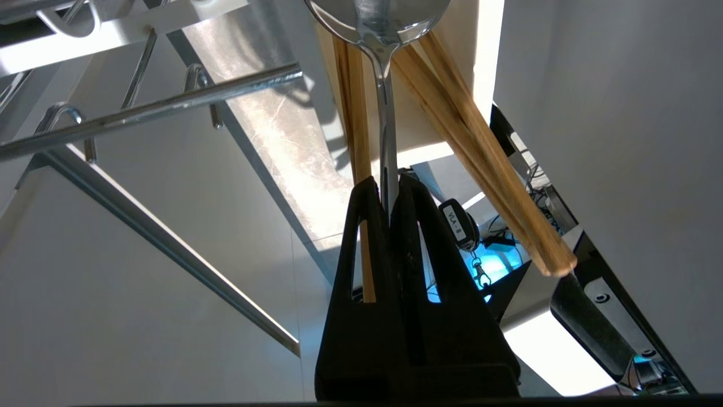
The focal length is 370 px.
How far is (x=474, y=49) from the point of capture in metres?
0.166

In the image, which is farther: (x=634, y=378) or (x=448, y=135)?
(x=634, y=378)

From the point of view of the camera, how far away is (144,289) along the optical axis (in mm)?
408

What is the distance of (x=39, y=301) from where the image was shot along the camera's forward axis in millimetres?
290

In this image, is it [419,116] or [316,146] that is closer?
[419,116]

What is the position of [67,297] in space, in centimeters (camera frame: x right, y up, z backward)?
(-25.5, -7.7, -31.3)

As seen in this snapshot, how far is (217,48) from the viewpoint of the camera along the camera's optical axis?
762 millimetres

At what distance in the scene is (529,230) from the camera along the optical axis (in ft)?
0.500

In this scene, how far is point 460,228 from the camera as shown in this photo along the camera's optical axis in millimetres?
414

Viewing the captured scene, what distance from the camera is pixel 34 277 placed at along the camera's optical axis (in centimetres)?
29.2

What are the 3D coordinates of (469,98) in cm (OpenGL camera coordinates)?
(5.0, 5.2, -17.2)

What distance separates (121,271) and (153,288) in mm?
50

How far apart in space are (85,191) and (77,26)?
0.757 ft

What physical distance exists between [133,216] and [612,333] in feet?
1.697

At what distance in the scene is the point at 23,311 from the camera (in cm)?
27.5

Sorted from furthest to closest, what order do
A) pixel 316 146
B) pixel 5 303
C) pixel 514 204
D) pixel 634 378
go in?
pixel 316 146
pixel 634 378
pixel 5 303
pixel 514 204

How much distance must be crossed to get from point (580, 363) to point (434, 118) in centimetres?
31.1

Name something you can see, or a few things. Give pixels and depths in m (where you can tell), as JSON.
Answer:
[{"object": "pull-out dish rack", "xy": [152, 108]}, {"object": "wooden chopsticks", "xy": [480, 163], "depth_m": 0.168}, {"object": "steel spoon", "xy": [379, 22]}]
